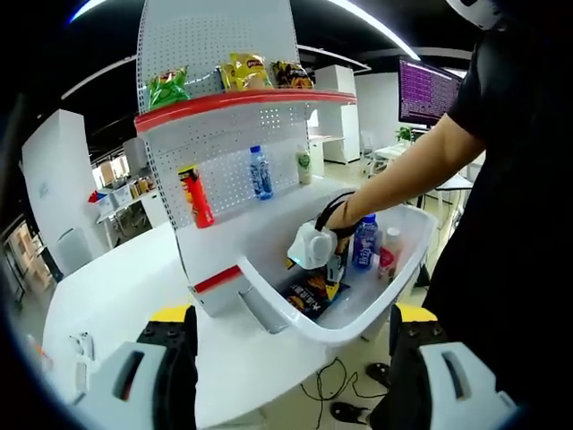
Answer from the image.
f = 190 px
Checking: how far is the surface at [451, 201] from my camera right now (centimeters)? No need to be exact. Say it as you would aloud.
two hundred twenty-six centimetres
Report the depth value at the surface at [293, 159]. In centimeters, please. No need to be exact. Say it as you would aloud.
eighty-five centimetres
i need the depth for the surface at [307, 360]
In centimeters, please. No need to be exact. Say it as you would aloud.
thirty-four centimetres
Do you think the surface at [382, 329] or the surface at [237, 163] is closer to the camera?
the surface at [237, 163]
Give the depth of the surface at [281, 192] relative to the camera. In centimeters, please. No need to be exact. Say it as you would aloud.
seventy-eight centimetres
Distance, the surface at [293, 159] to the surface at [307, 360] (centimeters)? No need to be exact. Say it as you would aloud.
seventy-nine centimetres
Say how far the surface at [451, 201] is from the surface at [382, 329]. In centimeters, please. No need to be exact. Say it as you would aloud.
two hundred fifty-six centimetres
How far is the surface at [341, 360] from where the picture was taken (centimeters)? No need to be exact. Say it as you would aloud.
eighty-seven centimetres
